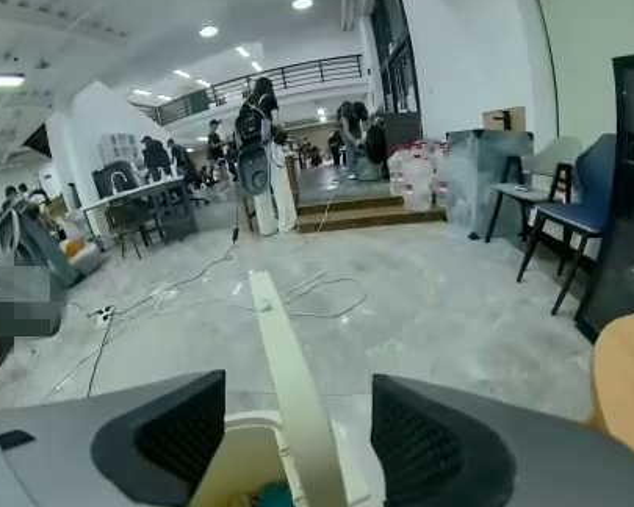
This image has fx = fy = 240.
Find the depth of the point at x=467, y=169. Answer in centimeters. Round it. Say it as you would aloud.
One hundred sixty-one centimetres.
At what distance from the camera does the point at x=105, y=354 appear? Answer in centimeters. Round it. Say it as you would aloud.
Ninety-one centimetres.
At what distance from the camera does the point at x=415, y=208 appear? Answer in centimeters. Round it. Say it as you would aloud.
Two hundred twenty centimetres.
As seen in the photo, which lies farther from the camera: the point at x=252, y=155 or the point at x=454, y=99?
The point at x=454, y=99.
